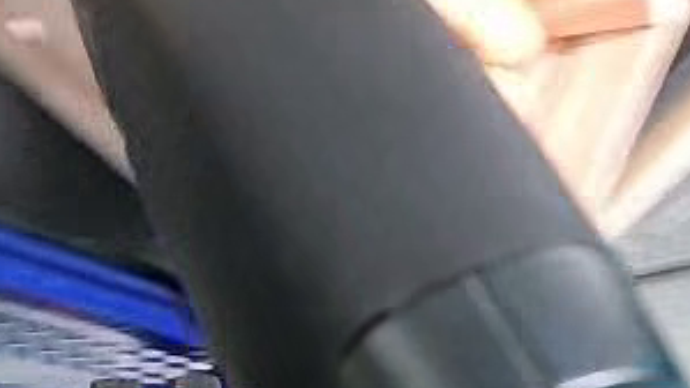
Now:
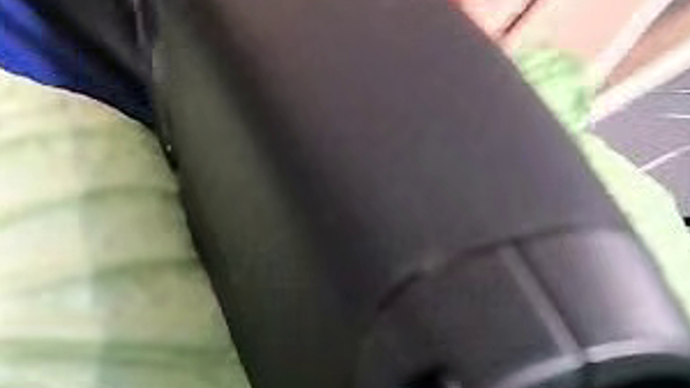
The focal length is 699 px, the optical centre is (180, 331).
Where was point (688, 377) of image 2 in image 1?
on the gripper
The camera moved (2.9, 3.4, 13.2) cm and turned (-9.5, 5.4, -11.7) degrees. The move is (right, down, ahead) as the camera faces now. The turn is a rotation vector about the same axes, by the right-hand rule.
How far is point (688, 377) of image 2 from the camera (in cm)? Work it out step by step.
In image 1: it moves with the camera, so can't triangulate
Depth: about 5.2 cm
